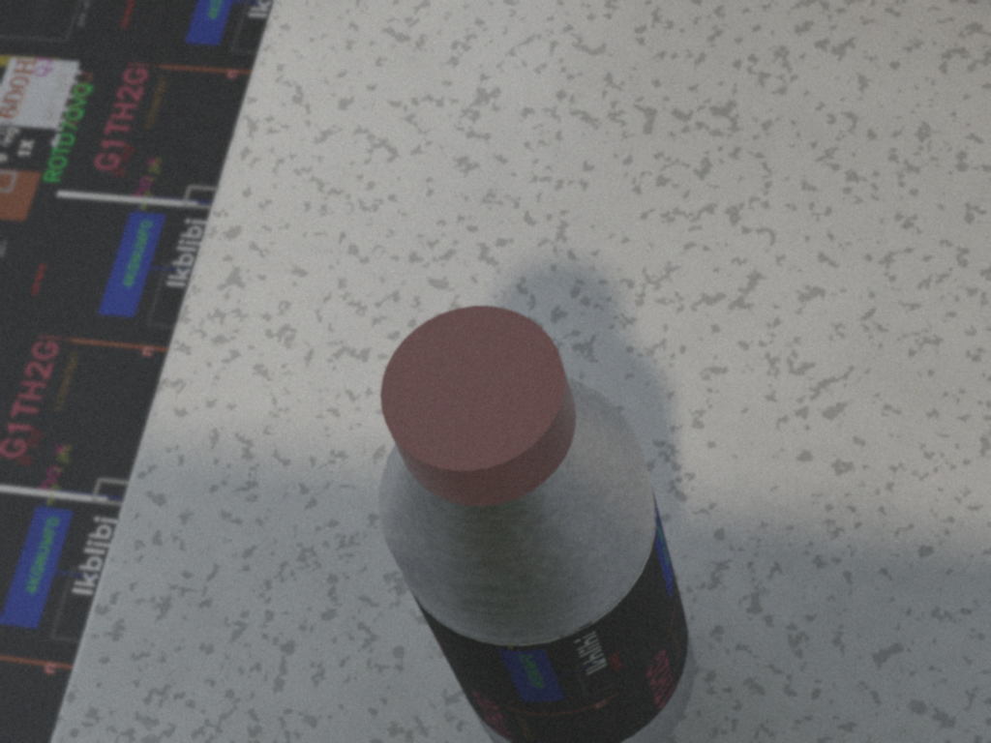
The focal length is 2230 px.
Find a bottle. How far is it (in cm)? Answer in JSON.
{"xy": [530, 536], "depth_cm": 36.8}
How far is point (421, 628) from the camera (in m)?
0.48
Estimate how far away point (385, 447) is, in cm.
49.8
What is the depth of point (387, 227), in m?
0.53
